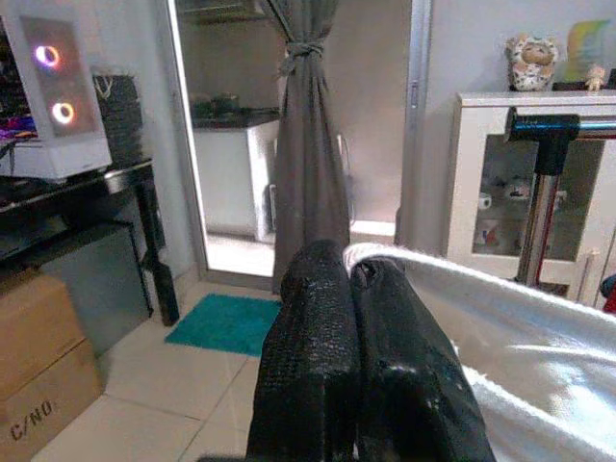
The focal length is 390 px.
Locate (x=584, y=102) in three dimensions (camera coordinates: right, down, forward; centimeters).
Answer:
(56.9, -26.6, 81.6)

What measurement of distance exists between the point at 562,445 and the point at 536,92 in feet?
3.689

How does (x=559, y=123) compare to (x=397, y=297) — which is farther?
(x=559, y=123)

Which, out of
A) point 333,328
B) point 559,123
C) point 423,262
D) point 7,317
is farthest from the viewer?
point 7,317

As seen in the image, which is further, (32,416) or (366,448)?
(32,416)

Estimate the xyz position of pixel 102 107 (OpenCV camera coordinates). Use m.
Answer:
(-0.623, -0.360, 1.146)

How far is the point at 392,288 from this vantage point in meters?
0.073

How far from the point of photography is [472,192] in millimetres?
944

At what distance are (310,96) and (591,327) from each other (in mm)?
1240

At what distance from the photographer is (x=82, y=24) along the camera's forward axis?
116.9 cm

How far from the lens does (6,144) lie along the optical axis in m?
1.016

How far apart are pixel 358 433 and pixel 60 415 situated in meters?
1.342

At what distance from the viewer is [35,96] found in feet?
3.105

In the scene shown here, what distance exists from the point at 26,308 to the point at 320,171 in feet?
2.957

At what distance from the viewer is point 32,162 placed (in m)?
1.011

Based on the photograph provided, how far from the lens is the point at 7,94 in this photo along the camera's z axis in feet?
3.287

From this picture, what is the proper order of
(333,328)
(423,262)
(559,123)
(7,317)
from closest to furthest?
(333,328)
(423,262)
(559,123)
(7,317)

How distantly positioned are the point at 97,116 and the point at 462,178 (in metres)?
1.012

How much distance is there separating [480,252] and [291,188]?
0.633 metres

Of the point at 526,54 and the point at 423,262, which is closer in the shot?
the point at 423,262

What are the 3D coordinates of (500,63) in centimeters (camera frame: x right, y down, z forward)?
(55.1, -49.0, 114.7)

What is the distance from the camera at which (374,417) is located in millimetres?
61

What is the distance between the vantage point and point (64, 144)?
1.028 meters
